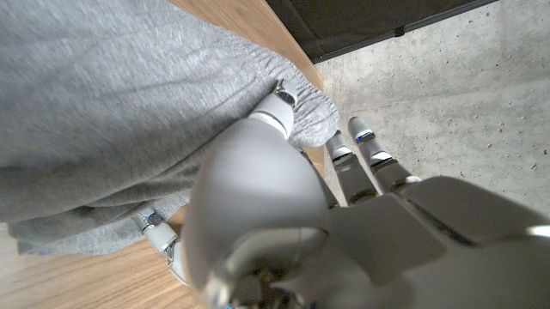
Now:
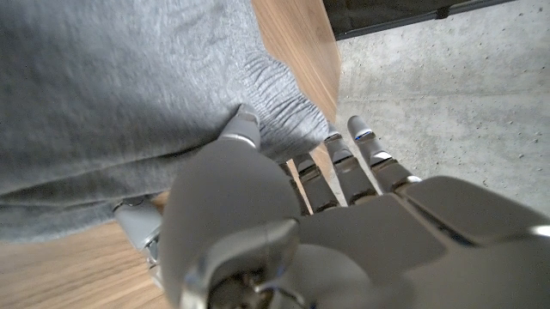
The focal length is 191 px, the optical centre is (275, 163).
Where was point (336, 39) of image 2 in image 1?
[313, 62]
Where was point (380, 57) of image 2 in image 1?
[356, 72]
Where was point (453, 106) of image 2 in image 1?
[424, 107]
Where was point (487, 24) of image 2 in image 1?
[443, 33]
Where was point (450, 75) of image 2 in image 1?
[418, 81]
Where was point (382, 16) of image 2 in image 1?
[349, 41]
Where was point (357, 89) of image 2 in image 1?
[339, 102]
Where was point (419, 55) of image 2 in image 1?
[389, 66]
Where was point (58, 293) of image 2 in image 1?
[120, 295]
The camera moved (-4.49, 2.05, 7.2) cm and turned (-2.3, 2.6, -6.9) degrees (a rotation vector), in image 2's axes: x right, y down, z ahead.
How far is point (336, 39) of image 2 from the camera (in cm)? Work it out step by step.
In image 1: (313, 62)
Lens distortion: small, but non-square pixels can throw off triangulation
Depth by eye ≈ 61.5 cm
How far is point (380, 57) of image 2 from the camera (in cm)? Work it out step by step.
In image 1: (356, 72)
Lens distortion: small, but non-square pixels can throw off triangulation
Depth by eye ≈ 62.6 cm
